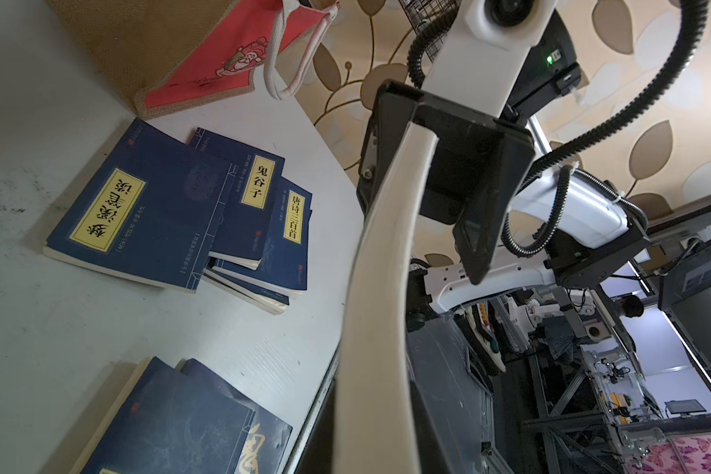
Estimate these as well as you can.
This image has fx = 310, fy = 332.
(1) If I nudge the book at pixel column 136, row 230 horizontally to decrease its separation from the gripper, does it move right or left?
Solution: right
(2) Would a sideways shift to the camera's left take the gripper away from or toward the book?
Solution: toward
